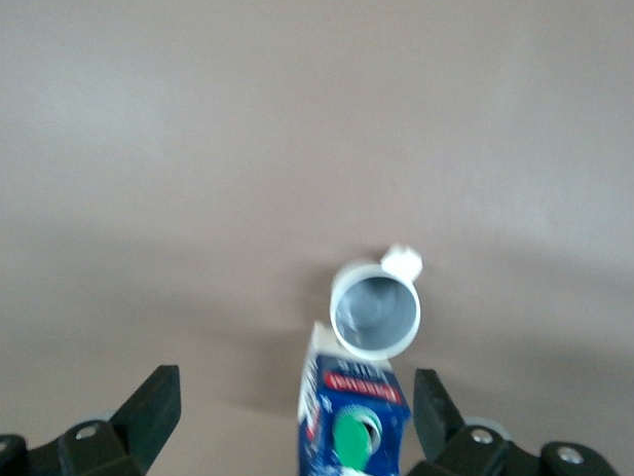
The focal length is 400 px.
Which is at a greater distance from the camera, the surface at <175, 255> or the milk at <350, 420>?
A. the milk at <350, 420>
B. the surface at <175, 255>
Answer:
B
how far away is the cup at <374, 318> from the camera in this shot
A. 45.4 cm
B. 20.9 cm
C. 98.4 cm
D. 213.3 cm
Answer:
A
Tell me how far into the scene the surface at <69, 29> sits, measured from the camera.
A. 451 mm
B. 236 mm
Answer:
A
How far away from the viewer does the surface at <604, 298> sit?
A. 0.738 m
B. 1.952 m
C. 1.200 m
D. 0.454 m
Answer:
D
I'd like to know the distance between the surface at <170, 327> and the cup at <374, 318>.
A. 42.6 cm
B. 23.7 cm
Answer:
B
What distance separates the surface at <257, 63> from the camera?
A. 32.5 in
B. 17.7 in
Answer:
B
